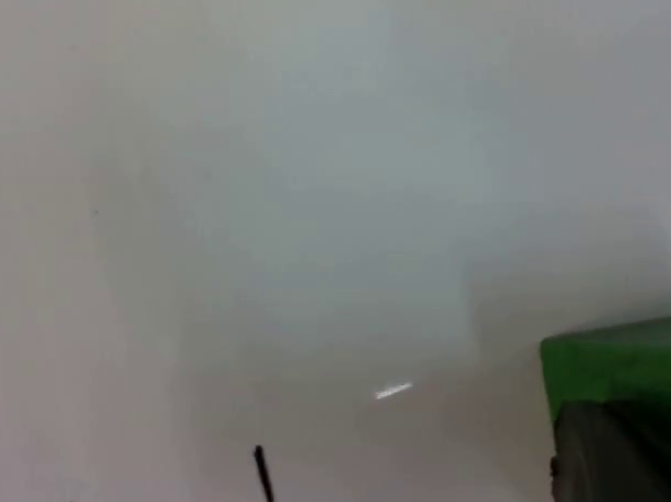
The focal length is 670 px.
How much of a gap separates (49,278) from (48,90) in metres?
0.040

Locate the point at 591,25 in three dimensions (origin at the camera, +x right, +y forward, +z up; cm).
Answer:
(6.5, 17.2, 5.7)

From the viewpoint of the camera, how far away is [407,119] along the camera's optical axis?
0.519ft

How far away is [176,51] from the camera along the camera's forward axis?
149mm

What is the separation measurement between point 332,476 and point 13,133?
9.8 centimetres

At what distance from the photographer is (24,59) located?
142 mm

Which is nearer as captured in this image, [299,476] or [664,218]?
[299,476]

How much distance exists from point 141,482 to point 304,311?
0.048m

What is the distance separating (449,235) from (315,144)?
0.038m

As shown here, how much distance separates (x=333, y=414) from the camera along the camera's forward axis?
145mm

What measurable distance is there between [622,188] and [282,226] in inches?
3.37

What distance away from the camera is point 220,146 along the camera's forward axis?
0.487ft

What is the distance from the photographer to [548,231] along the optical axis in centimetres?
16.2

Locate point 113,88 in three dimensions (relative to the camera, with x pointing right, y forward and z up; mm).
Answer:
(-47, 145, 35)

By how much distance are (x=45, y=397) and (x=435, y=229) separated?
0.090m

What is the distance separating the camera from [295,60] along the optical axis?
0.155m

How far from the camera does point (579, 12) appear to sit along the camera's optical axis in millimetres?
172

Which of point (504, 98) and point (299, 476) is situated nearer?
point (299, 476)

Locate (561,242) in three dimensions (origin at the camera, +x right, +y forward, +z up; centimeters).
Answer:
(5.4, 16.2, 0.2)

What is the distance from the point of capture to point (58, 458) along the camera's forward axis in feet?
0.436
